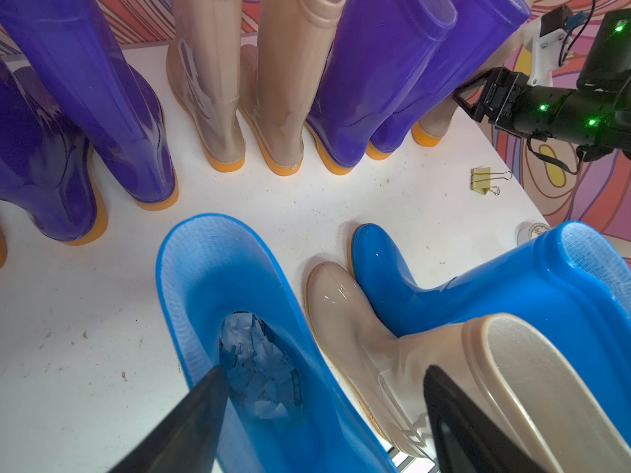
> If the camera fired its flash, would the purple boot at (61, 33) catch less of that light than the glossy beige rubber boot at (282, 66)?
no
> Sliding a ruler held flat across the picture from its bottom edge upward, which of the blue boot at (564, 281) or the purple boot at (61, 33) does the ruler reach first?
the blue boot
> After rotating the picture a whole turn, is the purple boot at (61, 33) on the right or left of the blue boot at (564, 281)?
left
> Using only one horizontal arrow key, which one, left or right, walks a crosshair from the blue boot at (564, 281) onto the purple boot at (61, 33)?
left
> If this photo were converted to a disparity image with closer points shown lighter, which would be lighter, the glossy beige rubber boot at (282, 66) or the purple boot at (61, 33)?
the purple boot
